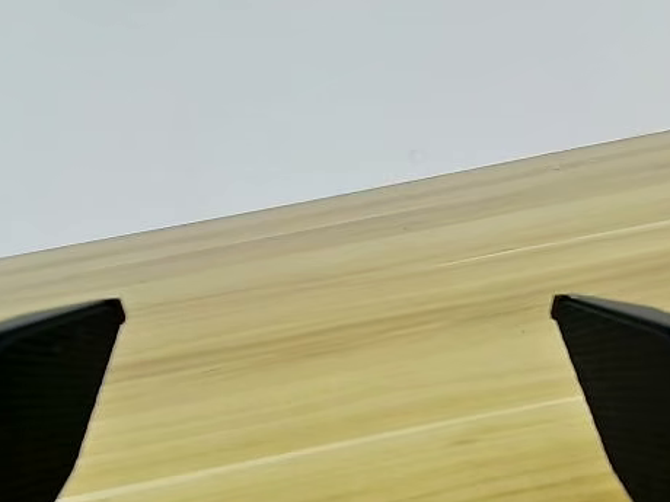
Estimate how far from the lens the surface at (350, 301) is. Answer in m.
approx. 0.325 meters

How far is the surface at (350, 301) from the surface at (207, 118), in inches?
approx. 15.3 inches

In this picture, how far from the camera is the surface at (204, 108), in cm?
approx. 58.9 centimeters

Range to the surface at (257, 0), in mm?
approx. 569 millimeters

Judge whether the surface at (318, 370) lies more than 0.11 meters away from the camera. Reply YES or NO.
YES

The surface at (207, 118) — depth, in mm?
approx. 593 millimeters

